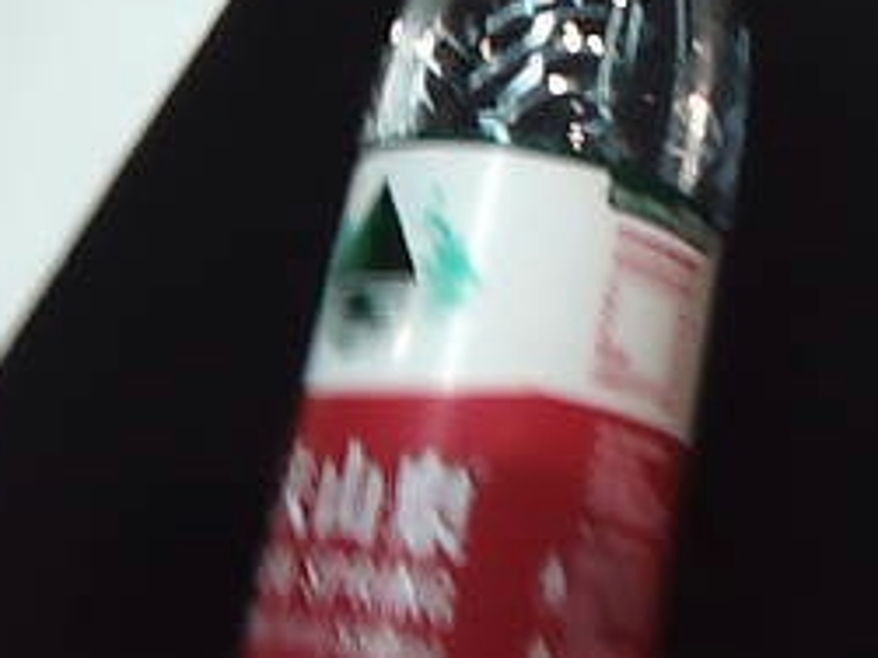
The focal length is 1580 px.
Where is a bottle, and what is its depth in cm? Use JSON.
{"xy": [456, 617], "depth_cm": 21.8}
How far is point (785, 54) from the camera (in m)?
0.311
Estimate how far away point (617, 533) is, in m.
0.230
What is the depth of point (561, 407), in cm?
22.9
